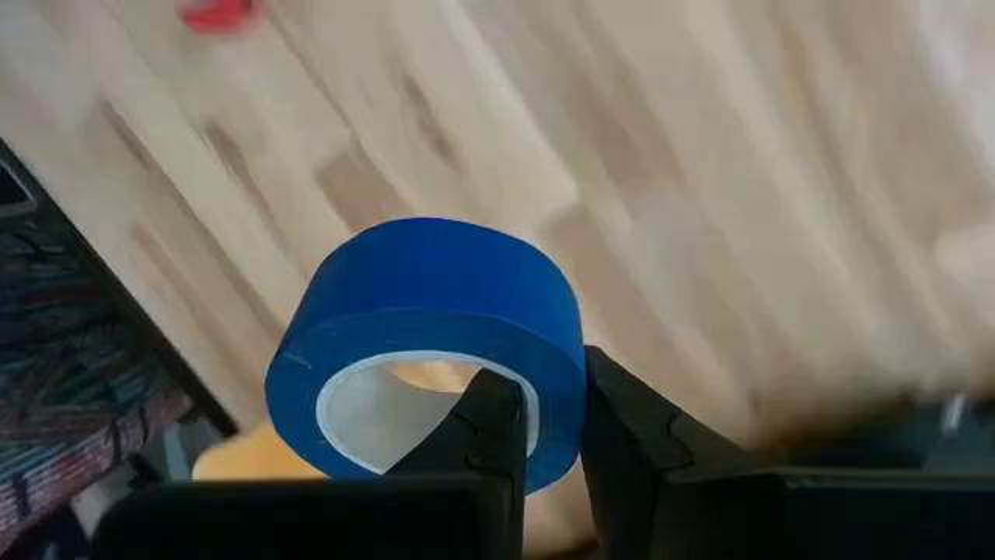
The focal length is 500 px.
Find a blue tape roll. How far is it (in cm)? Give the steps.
Location: (432, 290)
Edge pixels: (283, 339), (584, 362)
Size in the image = √((584 − 283)² + (362 − 339)²) = 302 px
True size ≈ 5.2 cm
Depth = focal length × true size / size in the image = 500 × 5.2 / 302 = 8.6 cm
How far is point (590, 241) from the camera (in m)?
0.286
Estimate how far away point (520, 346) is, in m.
0.085
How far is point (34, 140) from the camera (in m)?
0.347
